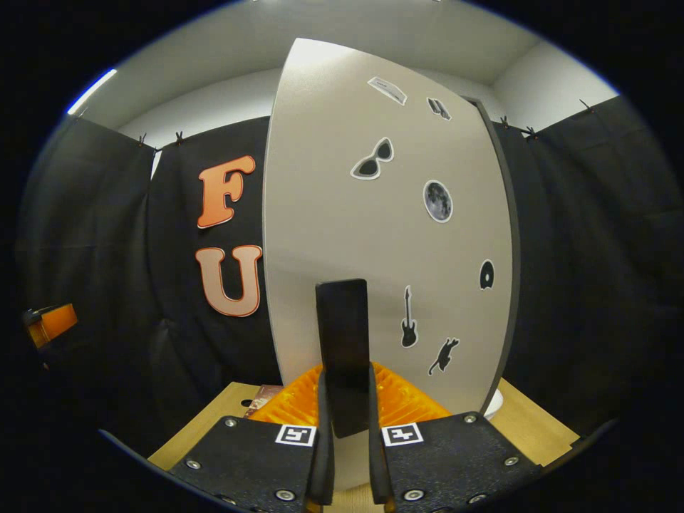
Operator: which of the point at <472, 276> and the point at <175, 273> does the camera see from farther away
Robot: point at <175, 273>
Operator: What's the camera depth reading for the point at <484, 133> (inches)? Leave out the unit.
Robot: 11.2
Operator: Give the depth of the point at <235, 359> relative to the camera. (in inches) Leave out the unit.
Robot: 31.7
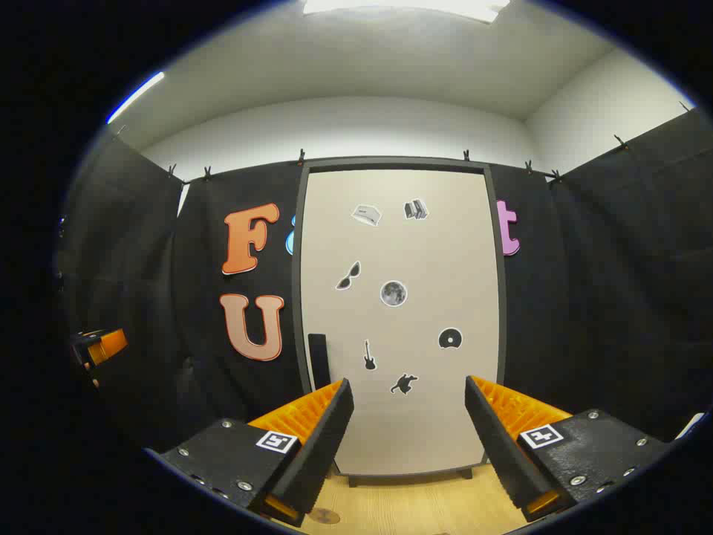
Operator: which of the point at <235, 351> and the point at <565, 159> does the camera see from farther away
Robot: point at <565, 159>
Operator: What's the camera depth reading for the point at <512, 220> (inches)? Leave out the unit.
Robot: 37.4
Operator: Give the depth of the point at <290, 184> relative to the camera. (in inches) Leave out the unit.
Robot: 41.3
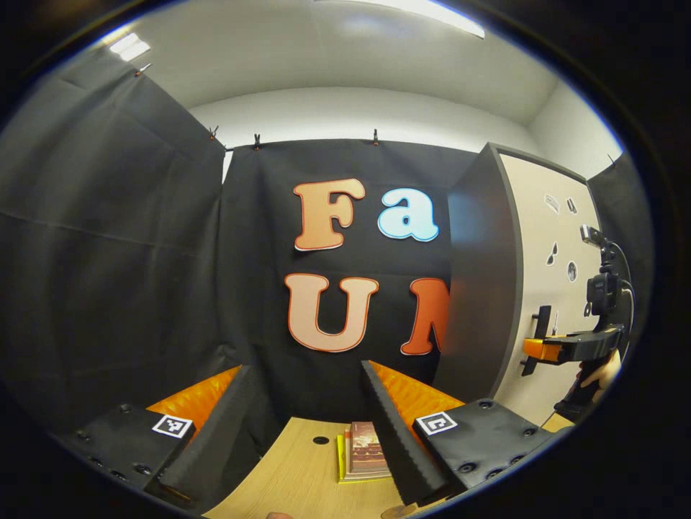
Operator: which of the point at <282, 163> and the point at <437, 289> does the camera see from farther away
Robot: point at <282, 163>
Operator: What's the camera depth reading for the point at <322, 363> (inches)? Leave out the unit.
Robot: 30.8
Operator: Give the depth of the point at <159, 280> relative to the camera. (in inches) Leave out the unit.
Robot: 20.0
